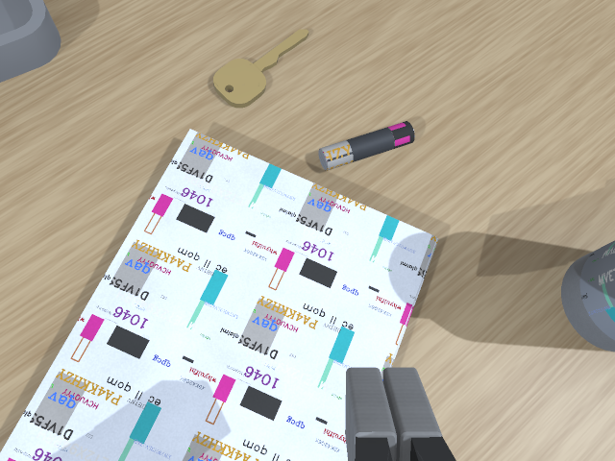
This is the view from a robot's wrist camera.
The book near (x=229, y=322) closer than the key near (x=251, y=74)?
yes

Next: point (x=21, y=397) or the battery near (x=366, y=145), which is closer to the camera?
point (x=21, y=397)

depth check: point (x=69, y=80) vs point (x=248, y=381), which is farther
point (x=69, y=80)

